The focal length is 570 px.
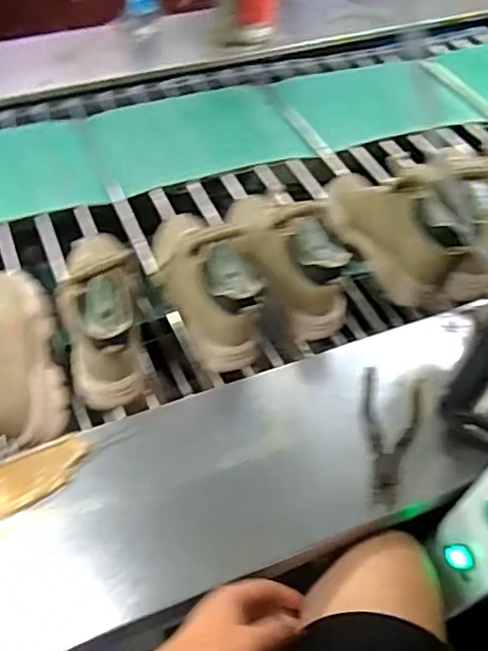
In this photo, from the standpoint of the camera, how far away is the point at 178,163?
3.819ft

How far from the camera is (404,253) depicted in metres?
0.90

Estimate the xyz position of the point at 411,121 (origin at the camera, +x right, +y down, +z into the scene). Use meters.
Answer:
(0.369, -0.445, 1.349)

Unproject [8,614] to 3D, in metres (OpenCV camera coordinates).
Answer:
(-0.239, 0.293, 0.533)

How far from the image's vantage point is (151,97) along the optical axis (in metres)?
1.35

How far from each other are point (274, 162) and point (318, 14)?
2.351ft

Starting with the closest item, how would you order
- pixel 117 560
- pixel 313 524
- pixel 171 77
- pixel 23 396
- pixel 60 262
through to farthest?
pixel 117 560 < pixel 313 524 < pixel 23 396 < pixel 60 262 < pixel 171 77

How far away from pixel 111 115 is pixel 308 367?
782mm

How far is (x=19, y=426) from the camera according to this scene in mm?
706

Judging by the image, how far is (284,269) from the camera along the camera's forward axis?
2.698ft

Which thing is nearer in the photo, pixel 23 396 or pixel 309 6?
pixel 23 396

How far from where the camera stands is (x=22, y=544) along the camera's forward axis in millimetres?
575

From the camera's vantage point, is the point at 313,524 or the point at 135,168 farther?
the point at 135,168

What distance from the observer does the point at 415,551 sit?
639 millimetres

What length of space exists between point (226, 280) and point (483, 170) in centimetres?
45.8

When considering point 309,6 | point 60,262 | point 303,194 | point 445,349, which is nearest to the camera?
point 445,349

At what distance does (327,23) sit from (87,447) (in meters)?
1.46

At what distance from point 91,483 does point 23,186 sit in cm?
71.2

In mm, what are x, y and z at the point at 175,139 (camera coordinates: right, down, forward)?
(-144, -375, 1209)

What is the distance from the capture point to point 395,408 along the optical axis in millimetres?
745

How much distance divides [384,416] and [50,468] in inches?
16.65

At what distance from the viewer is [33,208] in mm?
1065

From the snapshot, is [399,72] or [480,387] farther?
[399,72]
